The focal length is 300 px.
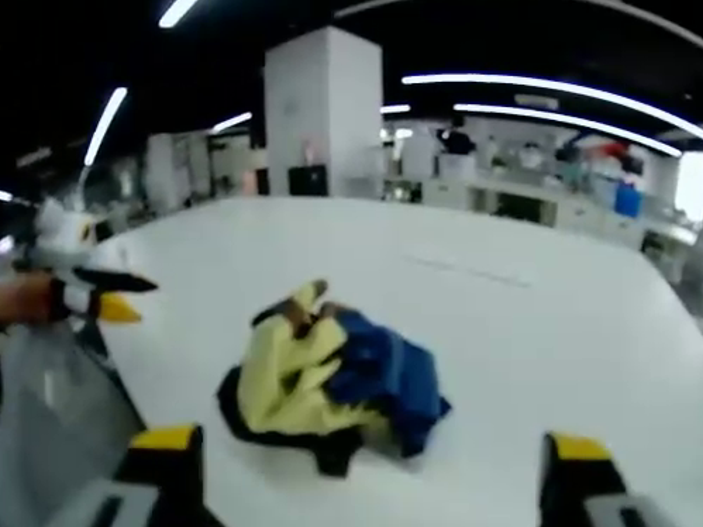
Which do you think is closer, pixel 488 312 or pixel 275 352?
pixel 275 352

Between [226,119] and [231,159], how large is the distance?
3.047 ft

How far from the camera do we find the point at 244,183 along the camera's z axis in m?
5.712

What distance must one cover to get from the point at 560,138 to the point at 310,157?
18.364 feet

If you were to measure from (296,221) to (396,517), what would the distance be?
979 millimetres

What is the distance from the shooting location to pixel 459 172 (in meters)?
2.408

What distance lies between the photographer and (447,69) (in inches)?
159.17

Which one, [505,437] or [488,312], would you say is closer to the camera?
[505,437]

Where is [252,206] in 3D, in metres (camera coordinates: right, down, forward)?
(-0.519, -0.307, 1.481)

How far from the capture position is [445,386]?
0.282m

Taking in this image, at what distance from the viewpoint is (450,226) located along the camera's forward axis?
91.1cm

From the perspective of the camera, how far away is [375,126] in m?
3.342

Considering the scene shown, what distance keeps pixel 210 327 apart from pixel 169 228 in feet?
3.387

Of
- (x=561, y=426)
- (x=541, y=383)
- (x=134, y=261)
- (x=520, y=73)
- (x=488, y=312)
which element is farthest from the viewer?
(x=520, y=73)

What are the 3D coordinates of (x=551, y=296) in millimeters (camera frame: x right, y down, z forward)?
(367, 52, 452)

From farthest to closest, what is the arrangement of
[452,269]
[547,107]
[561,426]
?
[547,107] > [452,269] > [561,426]

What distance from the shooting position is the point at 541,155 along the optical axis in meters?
4.937

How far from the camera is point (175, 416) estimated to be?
0.244m

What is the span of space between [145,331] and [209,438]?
0.916ft

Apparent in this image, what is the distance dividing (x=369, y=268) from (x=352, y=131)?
112.29 inches

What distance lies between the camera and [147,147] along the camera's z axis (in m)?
4.516

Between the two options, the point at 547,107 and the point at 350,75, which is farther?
the point at 547,107

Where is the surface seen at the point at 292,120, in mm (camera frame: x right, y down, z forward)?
(-665, -1603, 2976)
